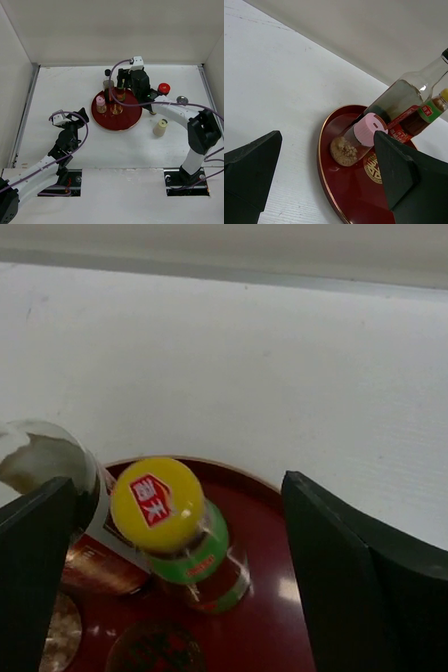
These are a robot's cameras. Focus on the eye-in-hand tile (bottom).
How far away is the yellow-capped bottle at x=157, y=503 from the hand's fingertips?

About 1.8 centimeters from the yellow-capped bottle at x=157, y=503.

